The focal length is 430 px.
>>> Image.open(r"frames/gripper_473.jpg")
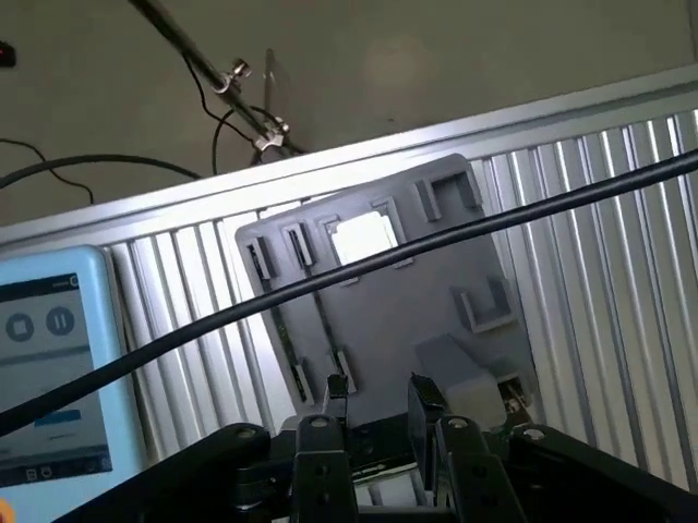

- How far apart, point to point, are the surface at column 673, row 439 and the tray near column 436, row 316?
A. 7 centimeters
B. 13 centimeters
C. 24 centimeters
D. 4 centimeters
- C.
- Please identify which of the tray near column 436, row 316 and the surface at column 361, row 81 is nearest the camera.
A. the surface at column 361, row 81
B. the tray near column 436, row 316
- B.
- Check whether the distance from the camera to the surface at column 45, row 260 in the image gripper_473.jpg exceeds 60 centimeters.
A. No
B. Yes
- A.
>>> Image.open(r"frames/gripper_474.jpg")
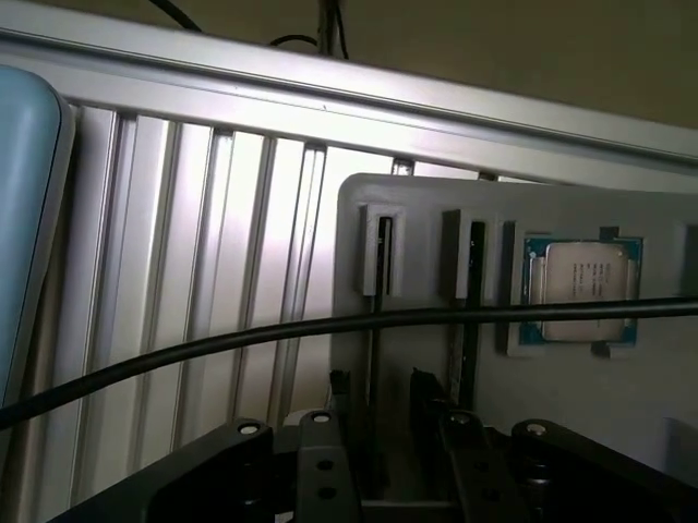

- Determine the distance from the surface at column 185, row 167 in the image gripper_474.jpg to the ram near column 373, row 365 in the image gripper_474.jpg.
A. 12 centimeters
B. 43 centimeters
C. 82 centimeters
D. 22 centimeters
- A.
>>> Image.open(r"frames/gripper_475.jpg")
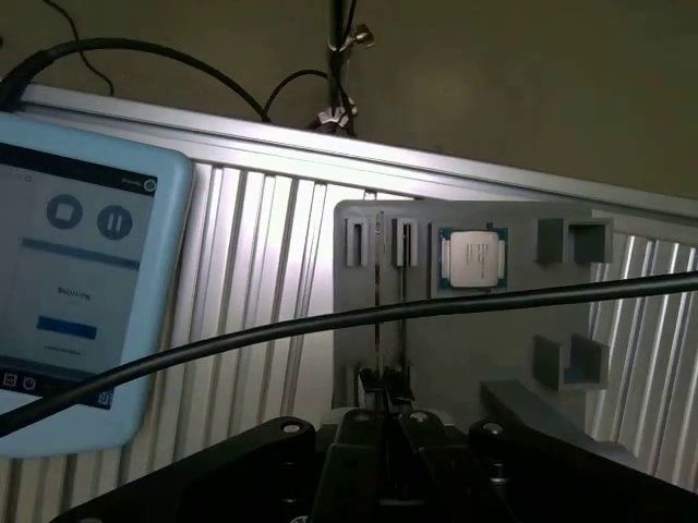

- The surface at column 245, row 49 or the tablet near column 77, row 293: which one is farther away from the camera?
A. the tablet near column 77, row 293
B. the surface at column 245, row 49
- B.
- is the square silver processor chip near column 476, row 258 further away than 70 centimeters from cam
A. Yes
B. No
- B.
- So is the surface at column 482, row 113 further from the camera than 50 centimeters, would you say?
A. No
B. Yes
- B.
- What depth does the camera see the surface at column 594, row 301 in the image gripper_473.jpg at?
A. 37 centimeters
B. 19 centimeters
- A.
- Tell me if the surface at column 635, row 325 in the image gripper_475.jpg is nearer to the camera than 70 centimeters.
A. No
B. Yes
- B.
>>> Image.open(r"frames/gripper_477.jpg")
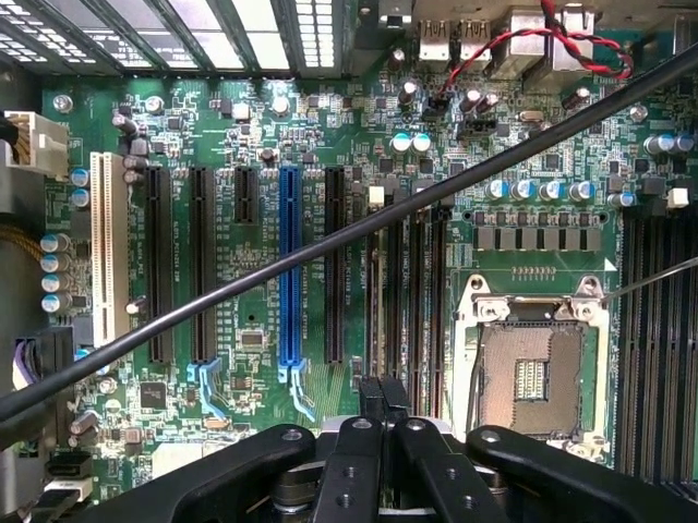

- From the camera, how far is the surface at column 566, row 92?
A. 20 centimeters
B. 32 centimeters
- A.
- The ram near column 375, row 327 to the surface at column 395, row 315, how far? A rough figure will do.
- 1 centimeter.
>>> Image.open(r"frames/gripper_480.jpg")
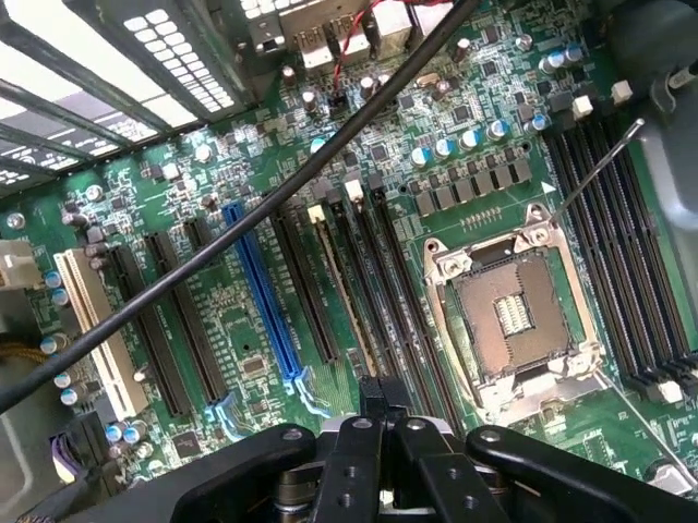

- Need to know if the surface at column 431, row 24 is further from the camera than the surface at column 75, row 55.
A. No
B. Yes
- B.
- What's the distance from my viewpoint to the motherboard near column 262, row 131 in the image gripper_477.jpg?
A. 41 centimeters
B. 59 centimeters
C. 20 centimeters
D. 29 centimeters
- C.
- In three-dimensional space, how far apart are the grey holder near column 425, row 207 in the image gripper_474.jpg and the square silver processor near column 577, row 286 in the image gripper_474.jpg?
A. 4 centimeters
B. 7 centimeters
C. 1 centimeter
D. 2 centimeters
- B.
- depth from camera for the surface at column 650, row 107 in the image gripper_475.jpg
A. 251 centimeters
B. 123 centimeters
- B.
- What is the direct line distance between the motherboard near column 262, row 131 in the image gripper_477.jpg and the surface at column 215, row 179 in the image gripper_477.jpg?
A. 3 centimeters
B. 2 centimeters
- A.
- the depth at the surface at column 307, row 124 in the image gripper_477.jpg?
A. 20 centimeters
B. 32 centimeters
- A.
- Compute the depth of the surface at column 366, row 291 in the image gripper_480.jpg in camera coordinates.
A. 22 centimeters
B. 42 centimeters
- A.
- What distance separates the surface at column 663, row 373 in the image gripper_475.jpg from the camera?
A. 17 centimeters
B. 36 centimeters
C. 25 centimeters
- B.
